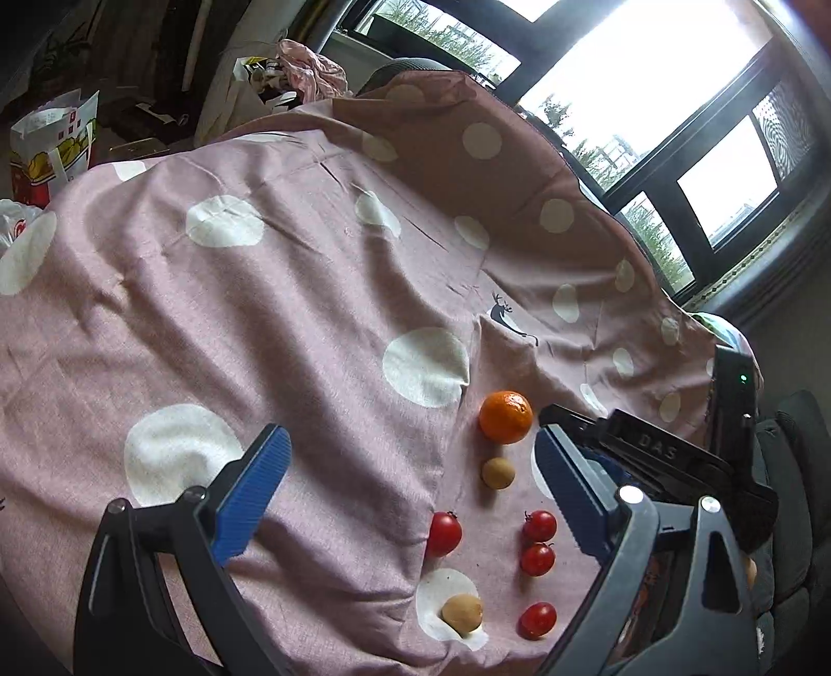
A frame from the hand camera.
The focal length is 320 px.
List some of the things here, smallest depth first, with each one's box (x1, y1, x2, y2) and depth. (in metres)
1. red cherry tomato: [426, 512, 462, 557]; 0.164 m
2. red cherry tomato: [520, 543, 555, 577]; 0.193 m
3. red cherry tomato: [522, 510, 557, 542]; 0.213 m
4. small brown round fruit: [481, 457, 516, 490]; 0.224 m
5. orange fruit: [478, 391, 533, 445]; 0.243 m

